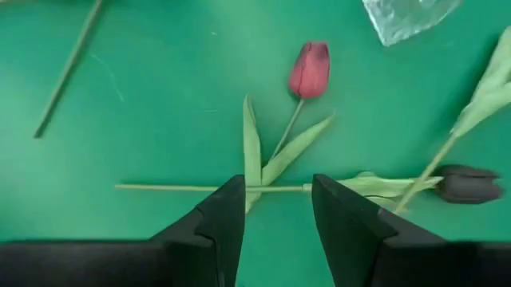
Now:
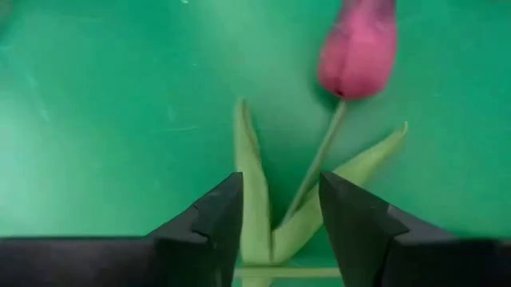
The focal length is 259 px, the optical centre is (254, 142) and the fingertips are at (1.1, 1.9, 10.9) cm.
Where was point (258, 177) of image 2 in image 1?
[255, 138]
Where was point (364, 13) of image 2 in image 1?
[311, 55]
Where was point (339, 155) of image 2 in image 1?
[299, 127]
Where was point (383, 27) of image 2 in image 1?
[320, 63]
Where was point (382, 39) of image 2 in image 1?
[319, 70]
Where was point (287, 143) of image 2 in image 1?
[271, 120]
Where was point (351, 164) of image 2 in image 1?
[305, 132]
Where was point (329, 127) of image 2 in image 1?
[294, 112]
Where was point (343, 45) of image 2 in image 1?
[301, 72]
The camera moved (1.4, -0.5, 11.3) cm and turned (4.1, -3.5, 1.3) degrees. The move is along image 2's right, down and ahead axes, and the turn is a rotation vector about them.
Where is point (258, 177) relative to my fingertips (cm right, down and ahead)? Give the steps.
Match in image 1: (255, 138)
Lens distortion: small
With the camera's turn undone = (255, 138) rotated by (-4.1, 3.5, -1.3) degrees = (271, 156)
Parallax in y = 156 - 177 = -21 px
Pixels from centre = 156 - 142 = 14 px
Depth = (focal length · move down - pixels from centre · move ahead) / parallax = (259 · (-0.5) - 14 · 11.3) / (-21) = (-129.5 - 158.2) / (-21) = -287.7 / (-21) = 13.7 cm
Right of the camera = (x - centre x) · depth / focal length = (258 - 254) · 13.7 / 259 = 0.2 cm
Down from the camera = (y - centre y) · depth / focal length = (177 - 142) · 13.7 / 259 = 1.9 cm
From the fingertips = (right, down, depth) - fingertips = (0.2, 1.9, 13.7) - (1.1, 1.9, 10.9) = (-0.9, 0.0, 2.8) cm
Would closing now pinch that exact spot? no
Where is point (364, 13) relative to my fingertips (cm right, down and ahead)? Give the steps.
Match in image 1: (311, 55)
Lens distortion: small
With the camera's turn undone = (311, 55) rotated by (-4.1, 3.5, -1.3) degrees = (325, 73)
Parallax in y = 73 - 13 = 60 px
Pixels from centre = 73 - 142 = -69 px
Depth = (focal length · move down - pixels from centre · move ahead) / parallax = (259 · (-0.5) - (-69) · 11.3) / 60 = (-129.5 - (-779.7)) / 60 = 650.2 / 60 = 10.8 cm
Right of the camera = (x - centre x) · depth / focal length = (364 - 254) · 10.8 / 259 = 4.6 cm
Down from the camera = (y - centre y) · depth / focal length = (13 - 142) · 10.8 / 259 = -5.4 cm
From the fingertips = (right, down, depth) - fingertips = (4.6, -5.4, 10.8) - (1.1, 1.9, 10.9) = (3.5, -7.3, -0.1) cm
Would closing now pinch that exact spot? no
